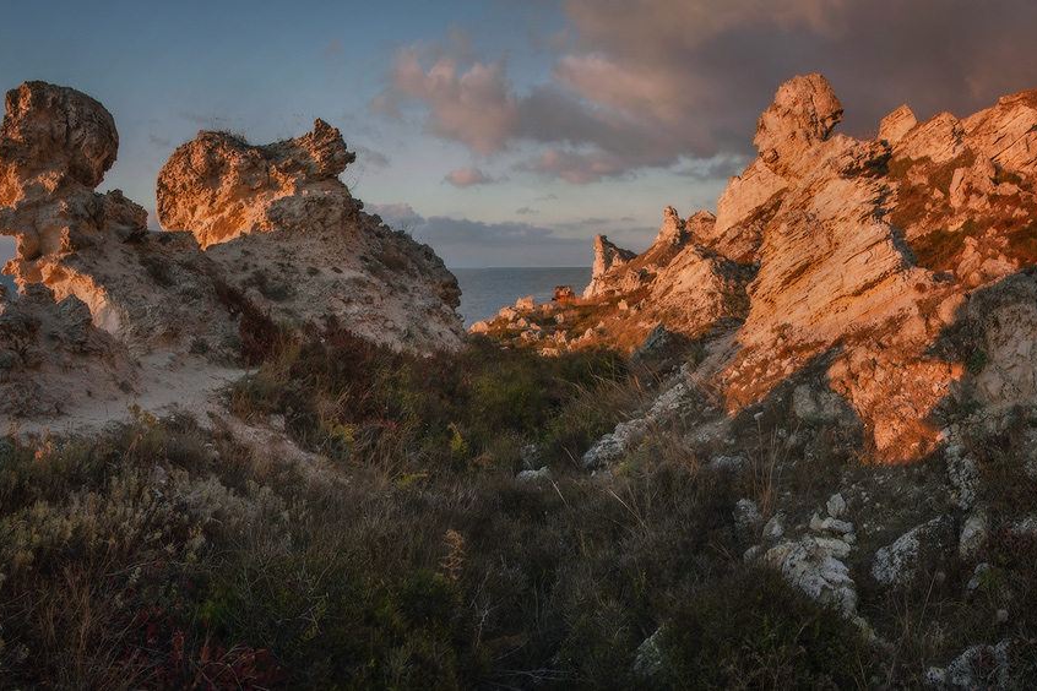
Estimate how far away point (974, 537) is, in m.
4.615
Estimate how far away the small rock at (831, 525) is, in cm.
534.4
